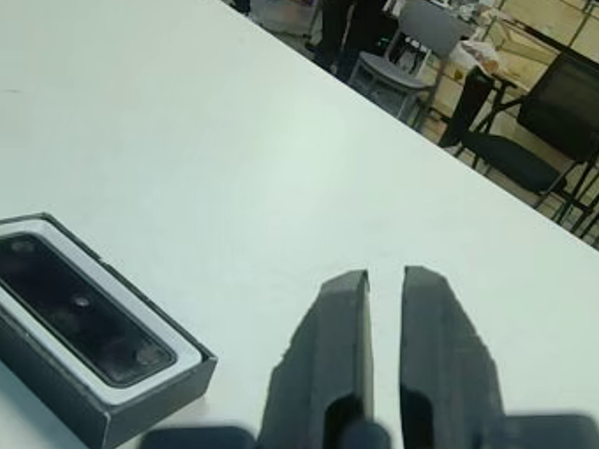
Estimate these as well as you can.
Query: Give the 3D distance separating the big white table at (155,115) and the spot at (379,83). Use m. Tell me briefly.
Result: Approximately 2.696 metres.
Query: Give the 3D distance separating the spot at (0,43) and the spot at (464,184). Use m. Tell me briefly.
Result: Approximately 0.439 metres.
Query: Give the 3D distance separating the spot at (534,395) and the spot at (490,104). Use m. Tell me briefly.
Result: Approximately 2.776 metres.
